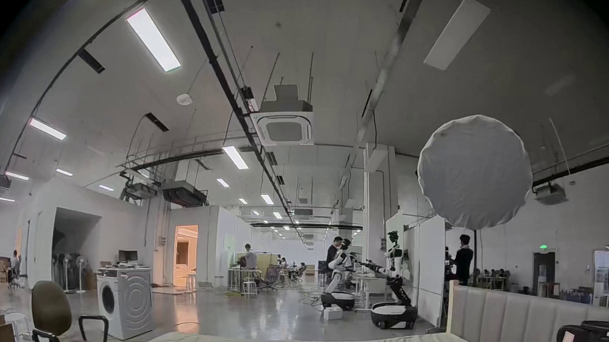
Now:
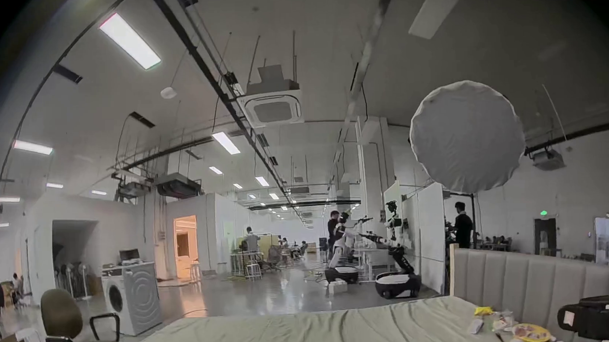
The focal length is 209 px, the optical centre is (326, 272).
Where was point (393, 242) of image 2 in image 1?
[392, 272]
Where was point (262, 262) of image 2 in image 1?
[259, 280]
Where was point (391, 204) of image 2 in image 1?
[393, 234]
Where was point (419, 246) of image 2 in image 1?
[418, 277]
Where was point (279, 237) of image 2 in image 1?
[279, 256]
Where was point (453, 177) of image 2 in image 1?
[458, 213]
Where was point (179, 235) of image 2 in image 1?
[179, 242]
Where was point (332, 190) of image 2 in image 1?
[335, 215]
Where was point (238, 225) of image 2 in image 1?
[239, 240]
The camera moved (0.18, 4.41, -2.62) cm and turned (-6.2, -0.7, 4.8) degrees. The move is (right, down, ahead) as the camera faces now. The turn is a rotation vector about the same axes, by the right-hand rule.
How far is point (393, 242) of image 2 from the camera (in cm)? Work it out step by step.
In image 1: (392, 272)
Lens distortion: small
Without the rotation = (392, 272) rotated by (6.2, 0.7, -4.8) degrees = (394, 244)
Disparity in y = 244 − 242 = 2 px, too small to triangulate
Depth ≈ 307.6 cm
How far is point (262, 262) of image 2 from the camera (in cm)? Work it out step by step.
In image 1: (259, 280)
Lens distortion: small
Without the rotation = (259, 280) rotated by (6.2, 0.7, -4.8) degrees = (262, 263)
Disparity in y = 263 − 262 = 1 px, too small to triangulate
Depth ≈ 635.9 cm
